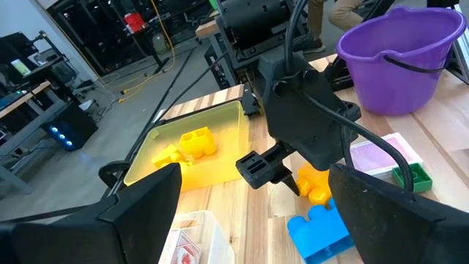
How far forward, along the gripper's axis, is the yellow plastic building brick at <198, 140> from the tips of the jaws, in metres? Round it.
Roughly 0.38 metres.
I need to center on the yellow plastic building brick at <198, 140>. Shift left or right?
I'm going with left.
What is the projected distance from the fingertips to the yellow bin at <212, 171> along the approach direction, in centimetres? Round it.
About 29 centimetres along the axis.
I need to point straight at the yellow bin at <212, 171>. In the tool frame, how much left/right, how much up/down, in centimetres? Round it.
The in-plane displacement from the gripper axis to the yellow bin at <212, 171> amounts to 5 centimetres to the left and 16 centimetres down.
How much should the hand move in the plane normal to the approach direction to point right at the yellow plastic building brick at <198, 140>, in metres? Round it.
Go 0.09 metres to the left and 0.13 metres down.
